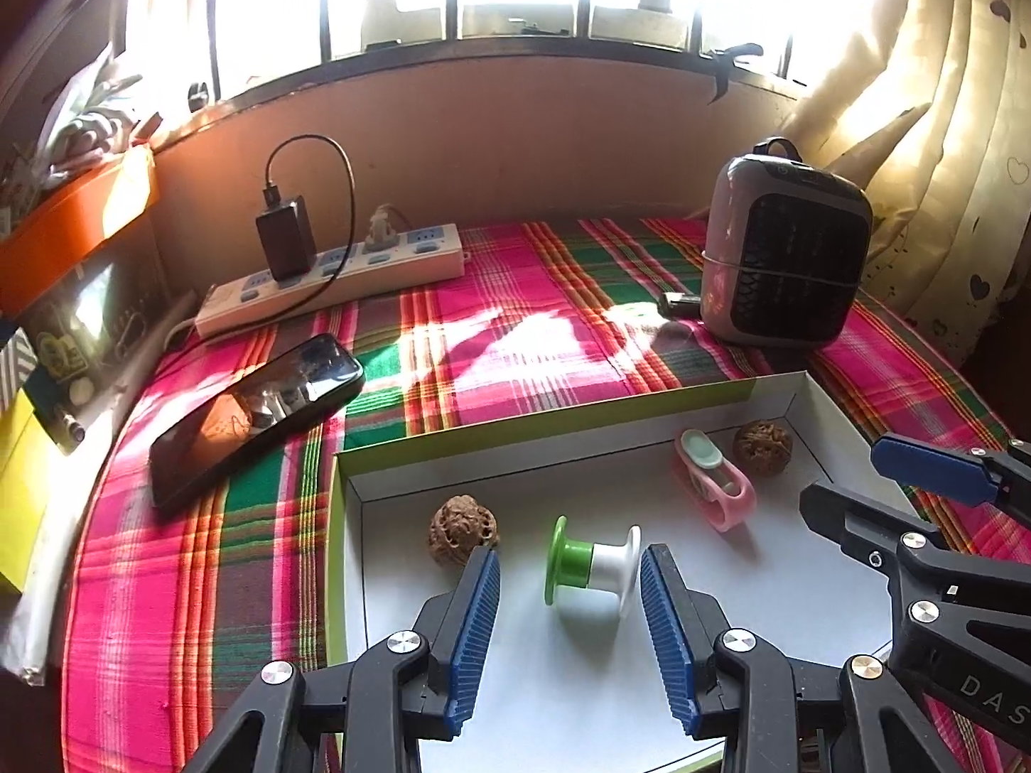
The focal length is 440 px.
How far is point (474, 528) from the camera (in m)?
0.156
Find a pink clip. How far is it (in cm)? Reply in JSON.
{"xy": [715, 486], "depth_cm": 17.9}
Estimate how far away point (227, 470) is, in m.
0.194
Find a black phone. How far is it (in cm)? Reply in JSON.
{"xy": [256, 411], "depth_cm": 21.5}
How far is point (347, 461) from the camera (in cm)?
16.9
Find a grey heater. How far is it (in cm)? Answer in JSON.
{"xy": [782, 248], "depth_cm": 22.6}
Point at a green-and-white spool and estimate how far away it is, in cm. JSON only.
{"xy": [594, 568], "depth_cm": 15.0}
